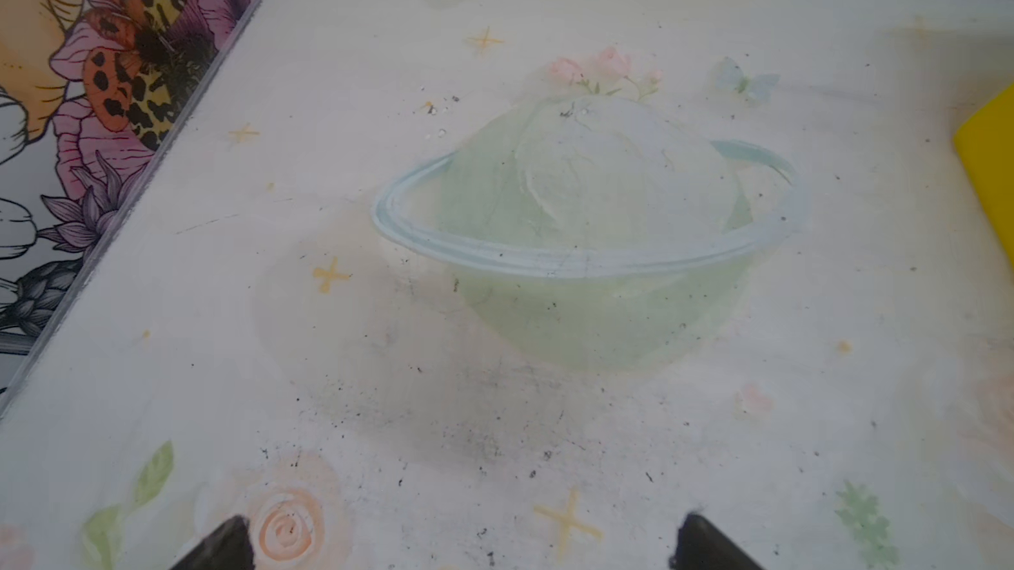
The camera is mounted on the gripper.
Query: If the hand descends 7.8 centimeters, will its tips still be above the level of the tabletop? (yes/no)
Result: Yes
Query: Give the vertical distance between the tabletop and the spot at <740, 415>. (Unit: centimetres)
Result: Its height is 0.0 centimeters.
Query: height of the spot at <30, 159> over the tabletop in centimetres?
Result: It's 2.8 centimeters up.
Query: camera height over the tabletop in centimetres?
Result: The camera is at 23.7 centimeters.
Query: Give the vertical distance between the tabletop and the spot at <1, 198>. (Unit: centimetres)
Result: Its height is 2.7 centimeters.
